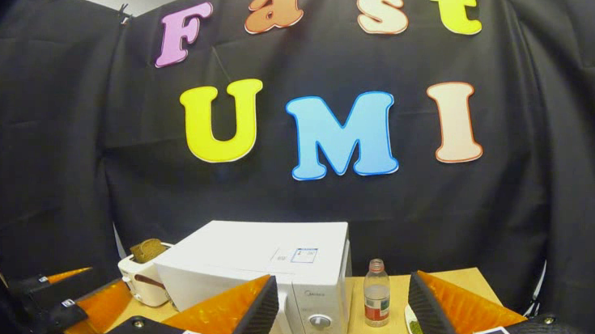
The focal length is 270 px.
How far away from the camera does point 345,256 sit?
1.709 ft

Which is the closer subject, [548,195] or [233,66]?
[548,195]

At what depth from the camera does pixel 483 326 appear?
2.52 inches

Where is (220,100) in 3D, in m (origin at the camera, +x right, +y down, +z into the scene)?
(-0.286, -0.270, 0.887)

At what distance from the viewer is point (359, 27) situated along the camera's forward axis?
77.2 centimetres

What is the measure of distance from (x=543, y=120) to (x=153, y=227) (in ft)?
5.167

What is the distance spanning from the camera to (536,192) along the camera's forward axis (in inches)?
23.01

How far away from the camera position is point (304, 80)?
0.823 metres

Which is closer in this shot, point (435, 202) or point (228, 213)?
point (435, 202)

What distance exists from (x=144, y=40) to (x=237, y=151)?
0.833 m

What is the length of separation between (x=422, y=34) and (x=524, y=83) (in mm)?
422

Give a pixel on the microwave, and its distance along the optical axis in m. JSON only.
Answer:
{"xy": [257, 253], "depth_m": 0.513}

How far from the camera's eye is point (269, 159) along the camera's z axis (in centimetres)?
86.7

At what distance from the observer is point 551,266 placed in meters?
0.464

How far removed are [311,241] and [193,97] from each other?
0.736 meters

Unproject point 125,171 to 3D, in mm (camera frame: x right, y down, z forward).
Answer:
(-779, 16, 972)

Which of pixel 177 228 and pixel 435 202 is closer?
pixel 435 202

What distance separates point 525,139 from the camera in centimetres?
62.3

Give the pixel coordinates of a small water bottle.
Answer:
(376,294)
